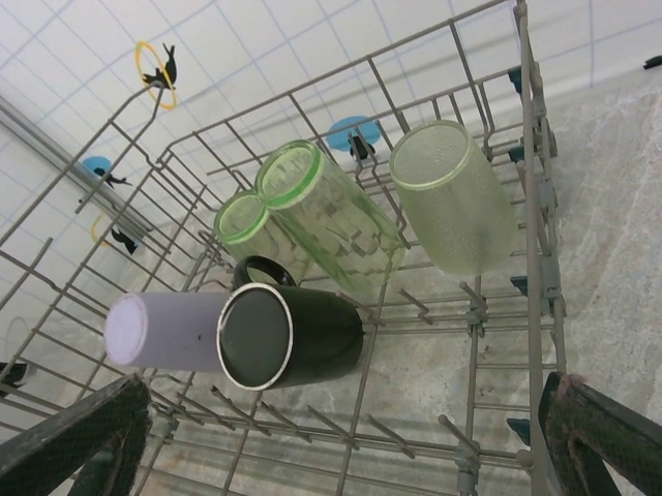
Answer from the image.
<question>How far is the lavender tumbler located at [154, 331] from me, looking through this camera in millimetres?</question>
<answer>329</answer>
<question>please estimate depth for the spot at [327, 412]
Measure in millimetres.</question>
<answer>370</answer>
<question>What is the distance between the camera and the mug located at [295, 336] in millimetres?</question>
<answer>282</answer>
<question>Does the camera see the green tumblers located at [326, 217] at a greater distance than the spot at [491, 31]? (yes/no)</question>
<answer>No</answer>
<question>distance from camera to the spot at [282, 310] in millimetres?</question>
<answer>290</answer>
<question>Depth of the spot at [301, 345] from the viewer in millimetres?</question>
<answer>288</answer>
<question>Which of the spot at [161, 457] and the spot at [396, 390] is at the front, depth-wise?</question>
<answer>spot at [396, 390]</answer>
